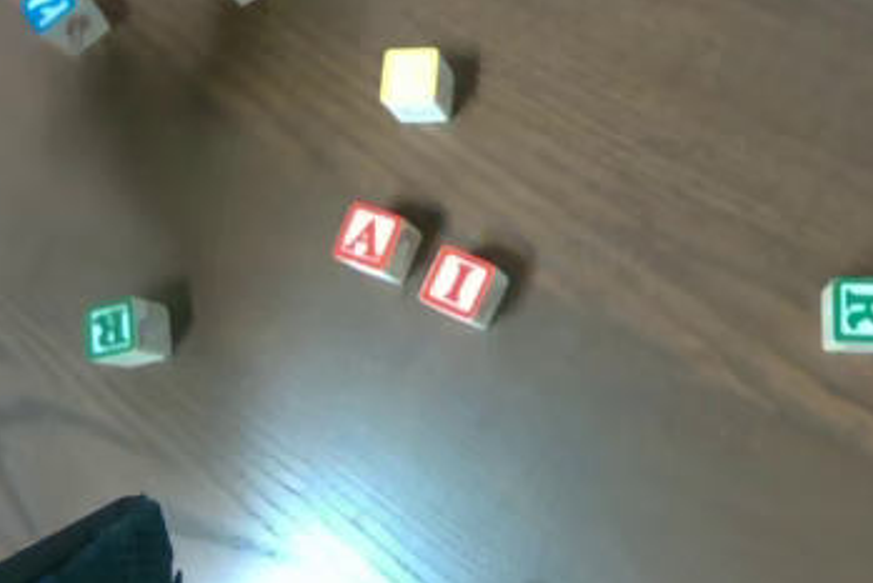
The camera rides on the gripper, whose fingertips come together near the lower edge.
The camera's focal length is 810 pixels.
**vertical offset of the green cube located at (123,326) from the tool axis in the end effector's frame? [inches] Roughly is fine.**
5 inches down.

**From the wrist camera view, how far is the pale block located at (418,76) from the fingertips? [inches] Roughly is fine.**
Roughly 14 inches.

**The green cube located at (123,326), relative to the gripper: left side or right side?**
Left.

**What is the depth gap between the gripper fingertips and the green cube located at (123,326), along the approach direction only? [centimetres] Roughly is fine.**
Roughly 30 centimetres.

